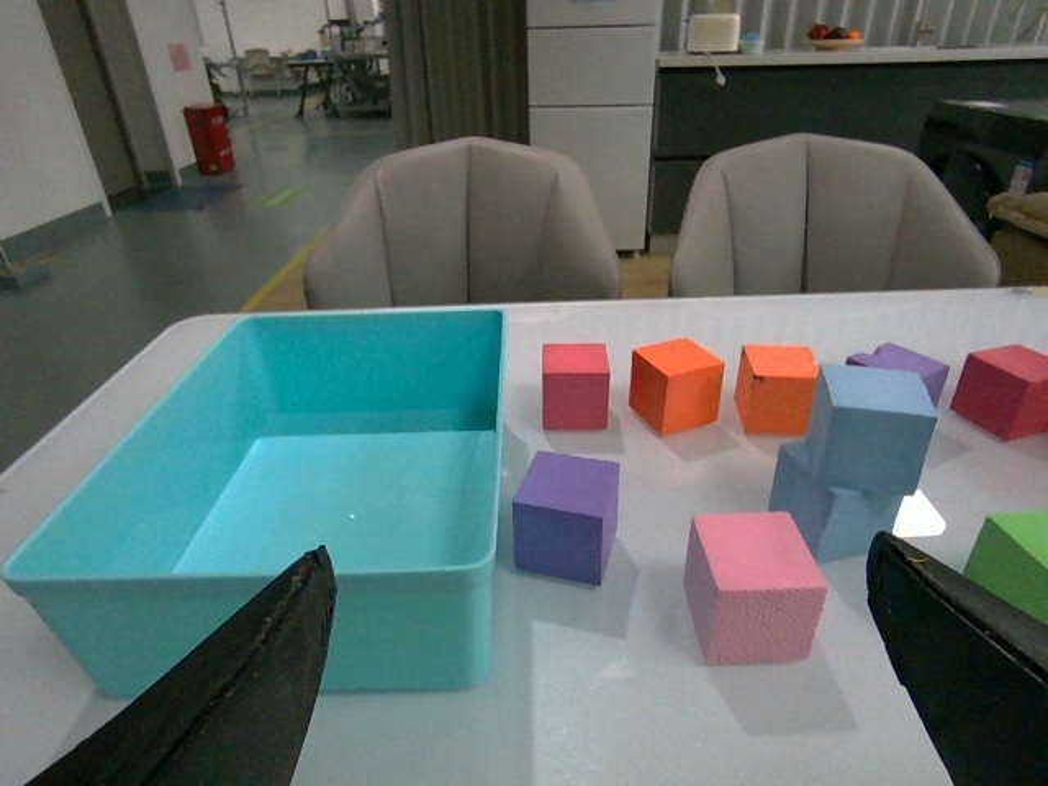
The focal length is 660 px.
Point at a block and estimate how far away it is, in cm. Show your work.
Position in the image: (755, 585)
Opposite edges: (755, 513), (755, 662)
Apparent span = 662 − 513 = 149 px
Actual span ≈ 8.4 cm
Distance from the camera = focal length × actual span ÷ apparent span = 660 × 8.4 ÷ 149 = 37.2 cm
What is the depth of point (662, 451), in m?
0.56
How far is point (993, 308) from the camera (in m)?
0.81
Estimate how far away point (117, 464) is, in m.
0.40
